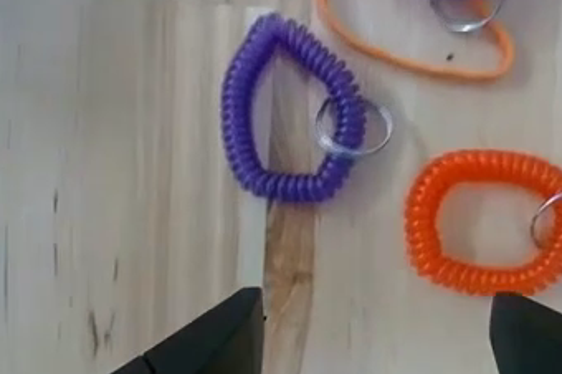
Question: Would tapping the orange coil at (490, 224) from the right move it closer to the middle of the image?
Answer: yes

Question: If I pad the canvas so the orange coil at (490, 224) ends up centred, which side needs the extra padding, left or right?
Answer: right

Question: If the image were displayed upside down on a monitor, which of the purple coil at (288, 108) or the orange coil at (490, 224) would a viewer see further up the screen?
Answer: the orange coil

